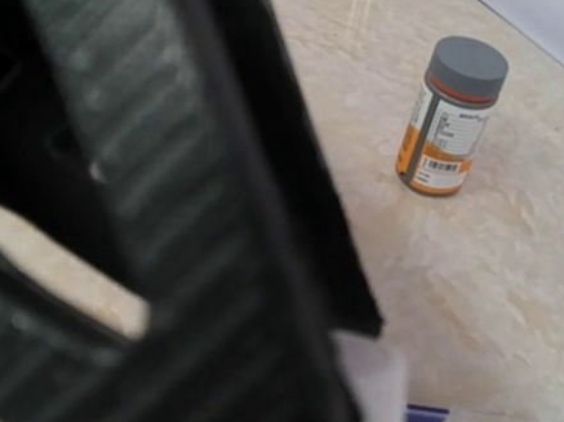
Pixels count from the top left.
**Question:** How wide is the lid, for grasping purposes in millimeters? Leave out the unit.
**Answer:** 48

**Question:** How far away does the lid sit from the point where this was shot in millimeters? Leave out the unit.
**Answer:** 404

